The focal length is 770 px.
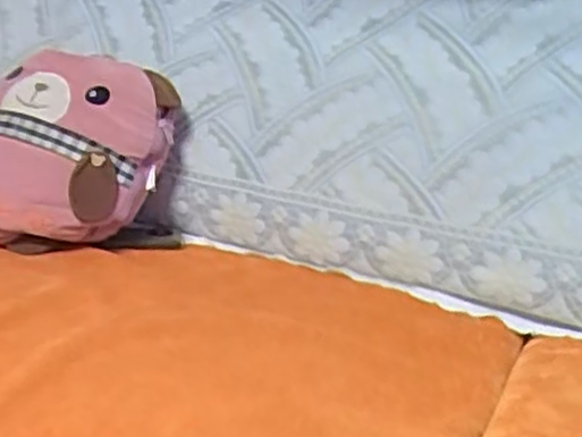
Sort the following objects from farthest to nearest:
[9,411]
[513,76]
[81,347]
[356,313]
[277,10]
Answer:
[277,10] > [513,76] > [356,313] > [81,347] > [9,411]

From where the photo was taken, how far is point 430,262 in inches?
38.50

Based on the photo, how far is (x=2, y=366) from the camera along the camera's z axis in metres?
0.699

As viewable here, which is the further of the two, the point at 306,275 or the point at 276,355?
the point at 306,275

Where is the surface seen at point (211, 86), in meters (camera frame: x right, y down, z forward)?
(-0.121, -0.201, 1.179)

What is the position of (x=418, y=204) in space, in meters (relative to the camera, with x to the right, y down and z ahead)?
(0.159, -0.017, 0.969)

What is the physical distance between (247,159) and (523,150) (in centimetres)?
36.2

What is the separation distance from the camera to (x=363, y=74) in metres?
1.038

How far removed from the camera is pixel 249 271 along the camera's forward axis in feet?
3.303

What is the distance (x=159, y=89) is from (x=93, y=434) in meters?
0.620

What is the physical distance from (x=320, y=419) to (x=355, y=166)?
16.71 inches

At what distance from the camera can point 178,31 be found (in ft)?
4.102

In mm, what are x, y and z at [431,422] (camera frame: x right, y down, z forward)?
(126, 183, 693)

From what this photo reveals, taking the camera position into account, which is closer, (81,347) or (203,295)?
(81,347)

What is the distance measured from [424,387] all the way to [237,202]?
41.5 centimetres

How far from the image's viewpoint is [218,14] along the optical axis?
1219mm

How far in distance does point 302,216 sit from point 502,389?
36.2 centimetres

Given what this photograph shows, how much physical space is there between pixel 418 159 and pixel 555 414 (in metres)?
0.382

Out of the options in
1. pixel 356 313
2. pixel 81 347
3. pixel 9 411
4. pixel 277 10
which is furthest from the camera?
pixel 277 10

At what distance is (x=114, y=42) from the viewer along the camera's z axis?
1.261m

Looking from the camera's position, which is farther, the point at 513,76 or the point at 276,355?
the point at 513,76

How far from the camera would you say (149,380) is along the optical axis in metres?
0.690

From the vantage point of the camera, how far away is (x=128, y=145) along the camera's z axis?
1078 millimetres
